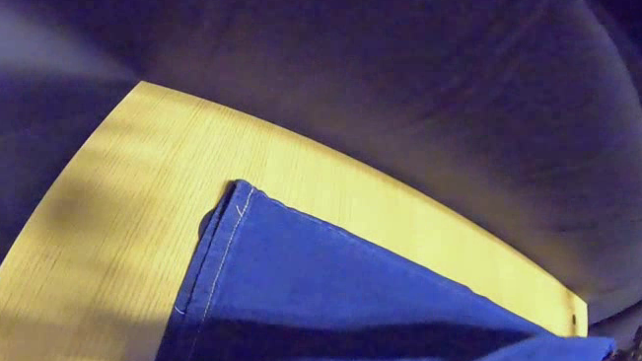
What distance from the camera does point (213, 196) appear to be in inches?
6.76

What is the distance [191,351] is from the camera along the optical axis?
0.106 metres

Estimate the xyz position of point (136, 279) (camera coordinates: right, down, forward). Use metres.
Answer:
(-0.083, 0.051, 0.120)

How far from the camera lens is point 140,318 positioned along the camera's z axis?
11.1cm

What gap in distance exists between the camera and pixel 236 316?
12.2 centimetres

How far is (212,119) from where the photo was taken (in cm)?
21.2

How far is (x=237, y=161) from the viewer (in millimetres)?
198

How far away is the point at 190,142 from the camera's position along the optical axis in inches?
7.47

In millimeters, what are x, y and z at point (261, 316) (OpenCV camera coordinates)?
(-24, 69, 128)

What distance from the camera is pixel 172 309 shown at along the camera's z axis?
11.1 centimetres

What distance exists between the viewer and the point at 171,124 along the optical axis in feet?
0.628
